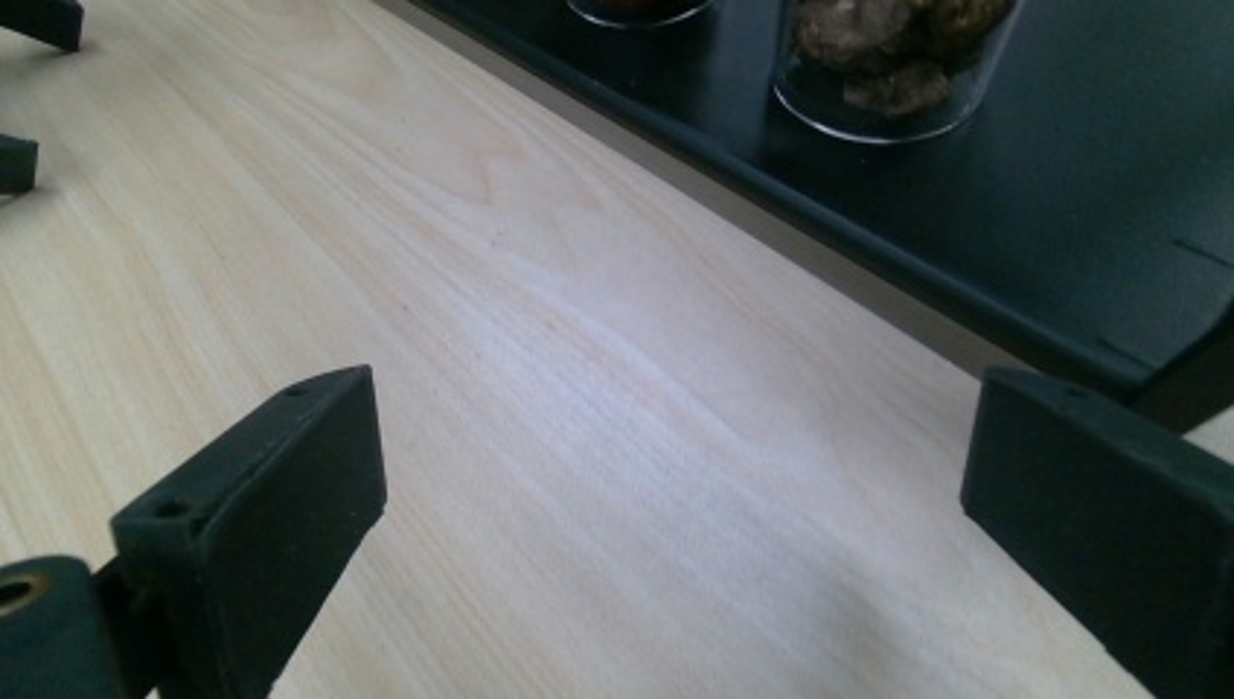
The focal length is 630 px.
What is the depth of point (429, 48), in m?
0.251
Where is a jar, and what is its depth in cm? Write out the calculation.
Position in the image: (886, 65)
Endpoints: (775, 71), (993, 71)
Span in pixels = 993 - 775 = 218 px
Physical span ≈ 5.9 cm
Distance from the camera = focal length * physical span / span in pixels = 630 * 5.9 / 218 = 17.1 cm
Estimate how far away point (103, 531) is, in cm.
15.5
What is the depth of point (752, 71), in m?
0.208
